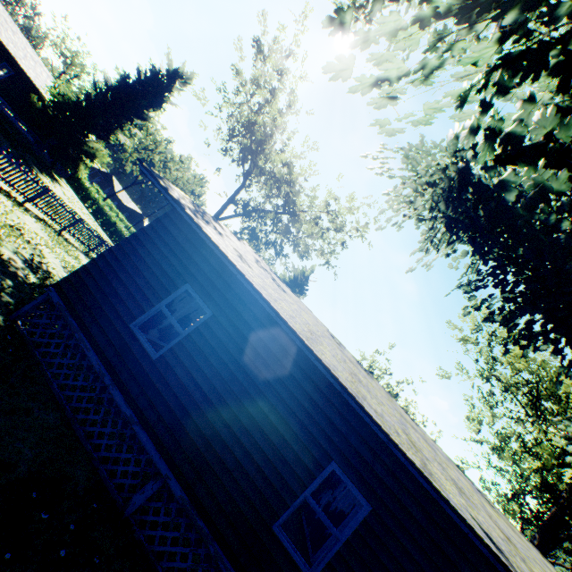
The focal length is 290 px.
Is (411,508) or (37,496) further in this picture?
(411,508)

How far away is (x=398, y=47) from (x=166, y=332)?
12107mm

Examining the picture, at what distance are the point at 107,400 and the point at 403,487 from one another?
6.23 meters

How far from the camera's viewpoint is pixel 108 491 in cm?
543

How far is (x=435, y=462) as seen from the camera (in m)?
6.45

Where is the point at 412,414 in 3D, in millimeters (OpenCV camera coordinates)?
(17992, 18246, 40688)

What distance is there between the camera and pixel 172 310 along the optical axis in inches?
451

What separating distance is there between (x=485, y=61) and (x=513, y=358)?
22.9m

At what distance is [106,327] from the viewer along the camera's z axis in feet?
21.4

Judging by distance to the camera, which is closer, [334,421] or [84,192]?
[334,421]

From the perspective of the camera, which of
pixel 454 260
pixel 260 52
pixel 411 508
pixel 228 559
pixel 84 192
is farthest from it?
pixel 84 192

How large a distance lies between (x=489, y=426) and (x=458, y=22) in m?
33.7

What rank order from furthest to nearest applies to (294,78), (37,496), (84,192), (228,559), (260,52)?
(84,192) > (294,78) > (260,52) > (228,559) > (37,496)

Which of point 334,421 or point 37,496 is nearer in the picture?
point 37,496

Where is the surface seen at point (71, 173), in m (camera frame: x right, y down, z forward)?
(-29.03, -15.21, 38.78)

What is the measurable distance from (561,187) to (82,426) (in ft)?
34.9

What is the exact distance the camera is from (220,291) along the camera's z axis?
6.90m

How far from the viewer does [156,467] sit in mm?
5621

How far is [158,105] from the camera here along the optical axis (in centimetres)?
3462

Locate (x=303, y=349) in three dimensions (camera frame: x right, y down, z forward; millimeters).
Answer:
(318, 1150, 5219)

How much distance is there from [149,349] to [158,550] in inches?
149

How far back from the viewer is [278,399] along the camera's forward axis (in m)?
6.03

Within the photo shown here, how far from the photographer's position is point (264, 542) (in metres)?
5.15
